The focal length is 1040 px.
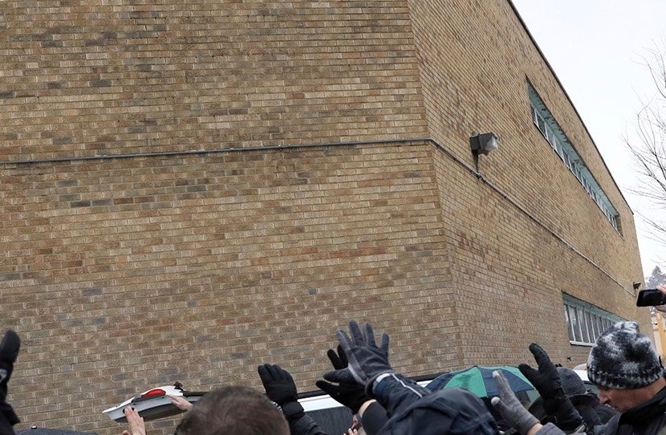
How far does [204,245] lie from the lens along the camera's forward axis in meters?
12.2

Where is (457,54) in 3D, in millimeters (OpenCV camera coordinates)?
(1930, -2521, 16229)

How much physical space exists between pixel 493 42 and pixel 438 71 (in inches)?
212

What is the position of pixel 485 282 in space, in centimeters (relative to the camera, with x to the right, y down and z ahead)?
(220, 95, 1497)

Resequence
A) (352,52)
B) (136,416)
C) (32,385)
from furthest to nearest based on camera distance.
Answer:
(352,52), (32,385), (136,416)

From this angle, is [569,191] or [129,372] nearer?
[129,372]

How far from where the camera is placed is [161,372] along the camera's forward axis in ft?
38.5

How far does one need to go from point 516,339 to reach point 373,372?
41.6 ft

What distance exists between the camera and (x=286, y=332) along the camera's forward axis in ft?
40.3

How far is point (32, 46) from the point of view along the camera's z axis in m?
12.0

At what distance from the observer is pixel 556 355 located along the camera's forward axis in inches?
799

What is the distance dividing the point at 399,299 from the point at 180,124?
11.0 ft

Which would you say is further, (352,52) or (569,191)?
(569,191)

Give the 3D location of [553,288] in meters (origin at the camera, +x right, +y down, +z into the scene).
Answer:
(4.49, 1.45, 21.22)

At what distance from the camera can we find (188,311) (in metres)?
12.0

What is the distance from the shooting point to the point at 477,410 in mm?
3328

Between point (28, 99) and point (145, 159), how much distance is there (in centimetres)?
146

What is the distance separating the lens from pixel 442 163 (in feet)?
44.9

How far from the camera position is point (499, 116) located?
61.2 ft

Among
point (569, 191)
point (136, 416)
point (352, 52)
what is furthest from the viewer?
point (569, 191)

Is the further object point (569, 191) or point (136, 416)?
point (569, 191)

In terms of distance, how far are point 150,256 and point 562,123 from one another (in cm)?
1863

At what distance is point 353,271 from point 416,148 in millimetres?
1840
